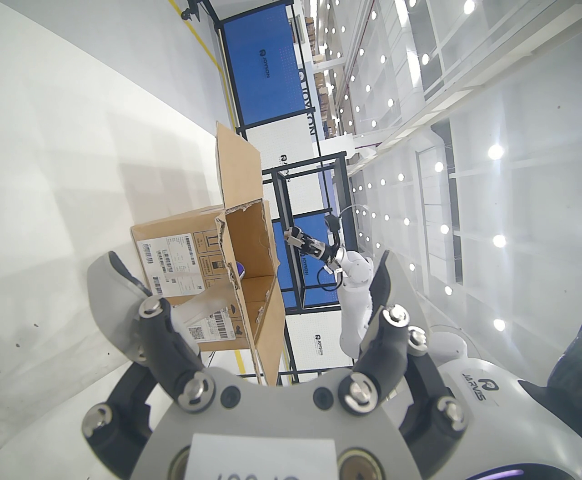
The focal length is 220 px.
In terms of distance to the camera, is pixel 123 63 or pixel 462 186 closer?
pixel 123 63

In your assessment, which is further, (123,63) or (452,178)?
(452,178)

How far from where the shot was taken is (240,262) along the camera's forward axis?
657mm

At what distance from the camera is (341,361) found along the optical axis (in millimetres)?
3486

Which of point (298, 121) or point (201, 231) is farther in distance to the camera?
point (298, 121)

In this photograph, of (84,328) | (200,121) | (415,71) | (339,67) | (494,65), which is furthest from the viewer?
(339,67)

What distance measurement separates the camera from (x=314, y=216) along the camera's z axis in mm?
3221

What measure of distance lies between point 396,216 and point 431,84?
283.8 cm

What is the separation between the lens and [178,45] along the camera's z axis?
186.4 cm

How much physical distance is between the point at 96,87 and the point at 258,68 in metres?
3.48

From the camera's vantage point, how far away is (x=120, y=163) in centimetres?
33.6

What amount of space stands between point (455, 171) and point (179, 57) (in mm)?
4695

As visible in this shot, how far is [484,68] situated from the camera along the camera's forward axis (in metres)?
2.67

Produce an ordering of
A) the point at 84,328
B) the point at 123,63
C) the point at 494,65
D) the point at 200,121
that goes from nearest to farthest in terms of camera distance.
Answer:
1. the point at 84,328
2. the point at 123,63
3. the point at 200,121
4. the point at 494,65

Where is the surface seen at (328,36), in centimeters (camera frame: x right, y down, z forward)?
(107.1, -442.6, 438.6)

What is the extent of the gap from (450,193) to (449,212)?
1.216 feet

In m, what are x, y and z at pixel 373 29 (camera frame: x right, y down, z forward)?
(1.892, -4.234, 3.997)

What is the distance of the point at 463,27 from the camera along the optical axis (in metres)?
2.80

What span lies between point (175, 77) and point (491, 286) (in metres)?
5.32

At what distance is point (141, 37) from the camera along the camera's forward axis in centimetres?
138.8

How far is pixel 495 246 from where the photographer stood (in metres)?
3.37

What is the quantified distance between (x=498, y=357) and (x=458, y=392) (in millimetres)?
4973

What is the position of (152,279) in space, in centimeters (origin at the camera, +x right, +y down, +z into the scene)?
(-20.9, 5.9, 35.6)
